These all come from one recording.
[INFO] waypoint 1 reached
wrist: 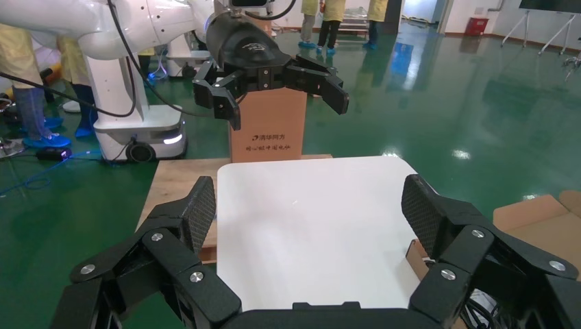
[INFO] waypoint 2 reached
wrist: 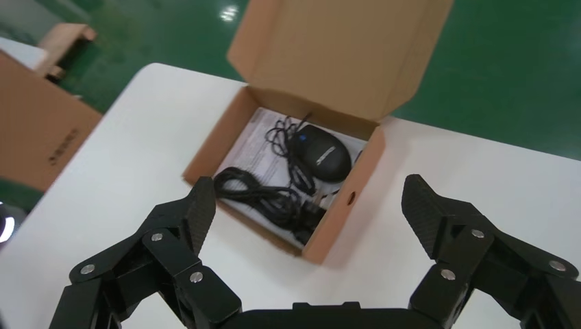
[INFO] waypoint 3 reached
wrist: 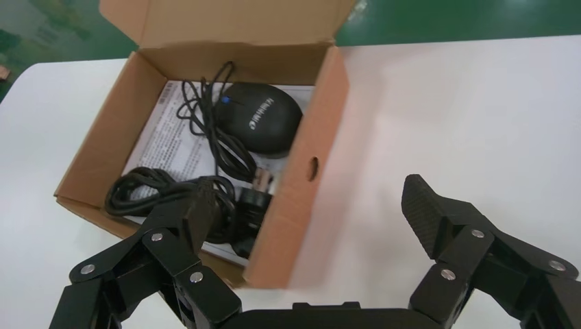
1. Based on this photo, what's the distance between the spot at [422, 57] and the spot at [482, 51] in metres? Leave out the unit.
0.04
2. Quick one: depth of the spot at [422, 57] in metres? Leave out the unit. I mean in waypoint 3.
0.25
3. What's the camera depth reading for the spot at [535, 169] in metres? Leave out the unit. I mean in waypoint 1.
2.20
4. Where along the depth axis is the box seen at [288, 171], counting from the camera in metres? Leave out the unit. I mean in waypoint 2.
0.41
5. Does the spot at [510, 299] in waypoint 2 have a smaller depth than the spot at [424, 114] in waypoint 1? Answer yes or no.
yes
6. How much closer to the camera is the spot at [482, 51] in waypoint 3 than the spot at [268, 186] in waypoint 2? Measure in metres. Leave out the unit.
0.19
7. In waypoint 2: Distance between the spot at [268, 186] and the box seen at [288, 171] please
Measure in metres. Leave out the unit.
0.03
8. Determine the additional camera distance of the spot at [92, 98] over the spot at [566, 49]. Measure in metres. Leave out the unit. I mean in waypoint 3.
0.22
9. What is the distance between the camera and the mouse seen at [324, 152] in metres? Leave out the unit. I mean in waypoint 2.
0.39
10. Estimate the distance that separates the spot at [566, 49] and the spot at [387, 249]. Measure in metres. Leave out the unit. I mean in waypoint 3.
0.19
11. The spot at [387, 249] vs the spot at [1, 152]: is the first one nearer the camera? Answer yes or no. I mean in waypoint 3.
yes
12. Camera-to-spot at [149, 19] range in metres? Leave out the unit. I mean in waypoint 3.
0.32
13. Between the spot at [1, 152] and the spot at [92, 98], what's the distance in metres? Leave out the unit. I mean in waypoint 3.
0.21
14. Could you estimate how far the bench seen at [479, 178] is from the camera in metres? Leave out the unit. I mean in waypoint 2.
0.34
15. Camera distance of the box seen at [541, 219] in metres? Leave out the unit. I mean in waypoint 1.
0.61
